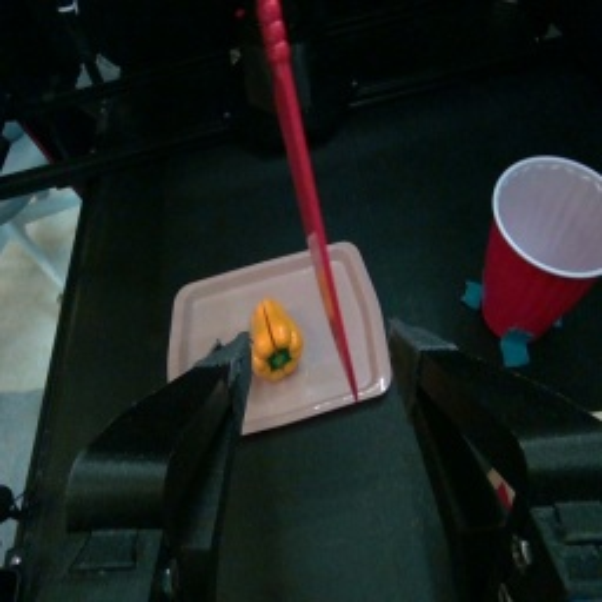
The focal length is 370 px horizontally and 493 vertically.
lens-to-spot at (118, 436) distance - 80 millimeters
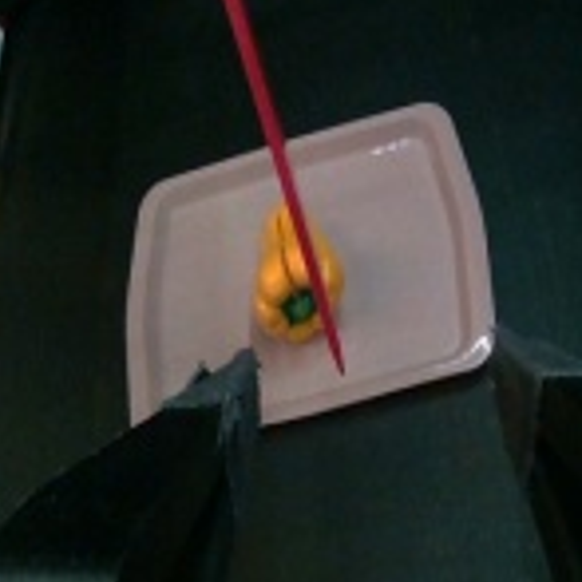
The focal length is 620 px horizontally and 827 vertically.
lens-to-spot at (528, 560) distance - 299 millimeters
